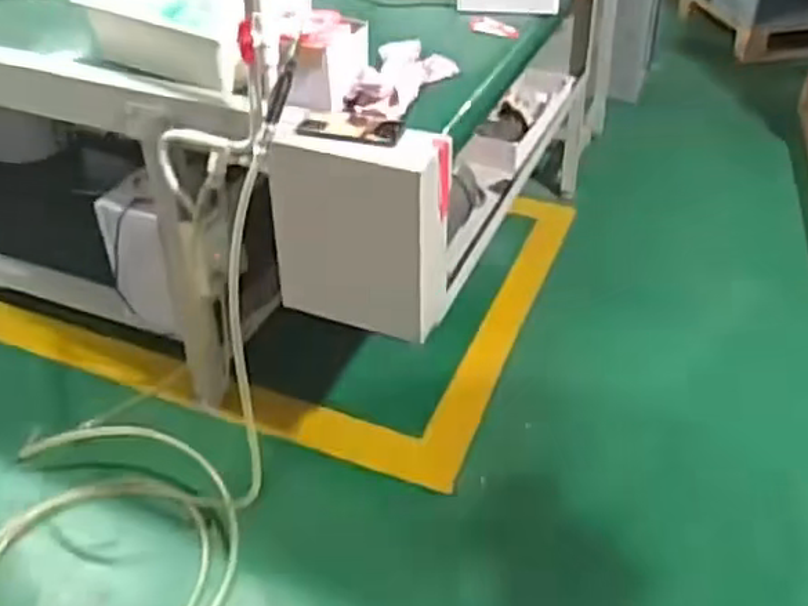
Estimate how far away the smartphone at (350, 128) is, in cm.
129.9
